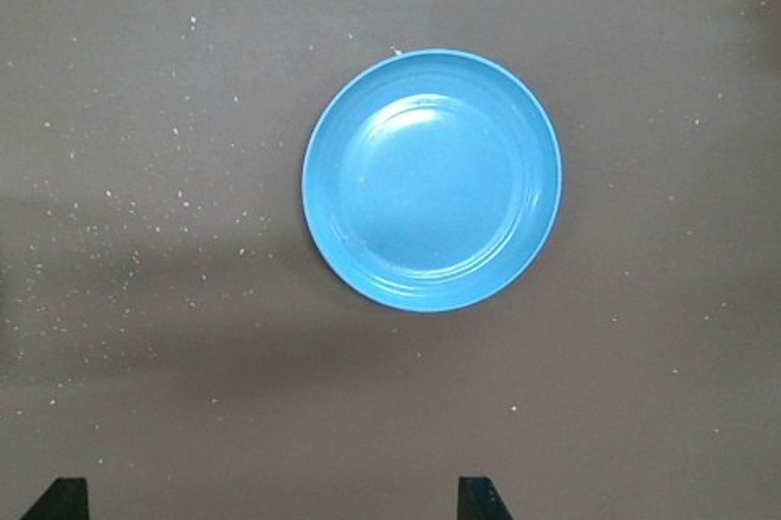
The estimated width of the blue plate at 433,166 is twenty centimetres.
